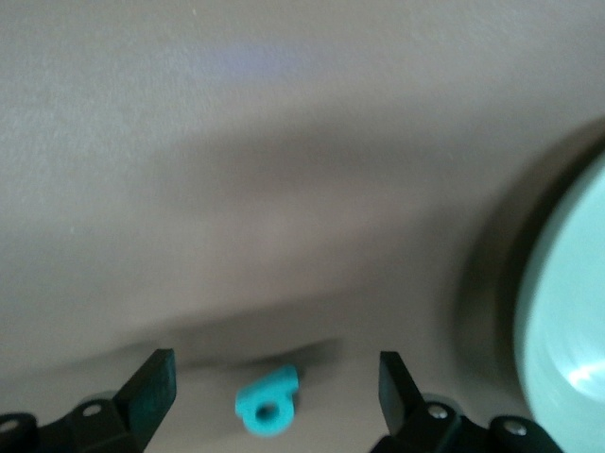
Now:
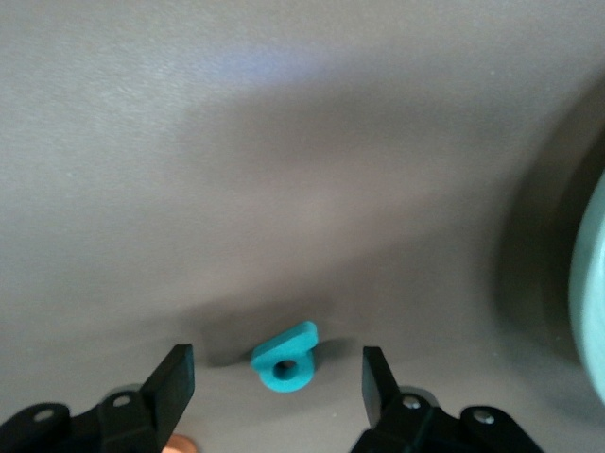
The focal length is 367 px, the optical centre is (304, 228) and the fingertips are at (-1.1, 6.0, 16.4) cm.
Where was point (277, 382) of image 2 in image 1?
[258, 426]
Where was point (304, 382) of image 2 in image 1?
[284, 426]
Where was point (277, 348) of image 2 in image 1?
[259, 391]
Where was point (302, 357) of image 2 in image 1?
[282, 399]
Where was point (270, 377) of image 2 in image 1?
[252, 419]
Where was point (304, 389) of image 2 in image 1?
[283, 433]
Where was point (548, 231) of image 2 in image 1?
[502, 267]
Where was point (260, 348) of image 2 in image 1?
[242, 390]
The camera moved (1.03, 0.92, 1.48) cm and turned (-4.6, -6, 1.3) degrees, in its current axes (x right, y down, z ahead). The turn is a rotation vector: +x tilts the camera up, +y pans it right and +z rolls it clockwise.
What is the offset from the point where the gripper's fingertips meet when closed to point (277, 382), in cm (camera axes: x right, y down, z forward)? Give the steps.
Match in image 1: (258, 426)
Lens distortion: small
Corrected for the turn = (258, 426) rotated by (4.6, 6, -1.3) degrees = (302, 389)
Disparity in x = 302 - 277 = 25 px
Pixels from centre = 302 - 304 = -2 px
Depth = (focal length * move right - pixels from centre * move ahead) / disparity = (367 * 1.03 - (-2) * 1.48) / 25 = (378.01 - (-2.96)) / 25 = 380.97 / 25 = 15.2 cm
Right of the camera = (x - centre x) * depth / focal length = (277 - 304) * 15.2 / 367 = -1.1 cm
Down from the camera = (y - centre y) * depth / focal length = (382 - 228) * 15.2 / 367 = 6.4 cm
Offset = (right, down, depth) - fingertips = (-1.1, 6.4, 15.2) - (-1.1, 6.0, 16.4) = (0.0, 0.4, -1.2) cm
Is that point where the fingertips would close? yes
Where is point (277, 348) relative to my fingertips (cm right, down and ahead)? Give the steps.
Match in image 1: (259, 391)
Lens distortion: small
Corrected for the turn = (259, 391) rotated by (4.6, 6, -1.3) degrees = (302, 356)
Disparity in x = 302 - 277 = 25 px
Pixels from centre = 302 - 304 = -2 px
Depth = (focal length * move right - pixels from centre * move ahead) / disparity = (367 * 1.03 - (-2) * 1.48) / 25 = (378.01 - (-2.96)) / 25 = 380.97 / 25 = 15.2 cm
Right of the camera = (x - centre x) * depth / focal length = (277 - 304) * 15.2 / 367 = -1.1 cm
Down from the camera = (y - centre y) * depth / focal length = (348 - 228) * 15.2 / 367 = 5.0 cm
Offset = (right, down, depth) - fingertips = (-1.1, 5.0, 15.2) - (-1.1, 6.0, 16.4) = (0.0, -1.0, -1.2) cm
Is that point where the fingertips would close? maybe
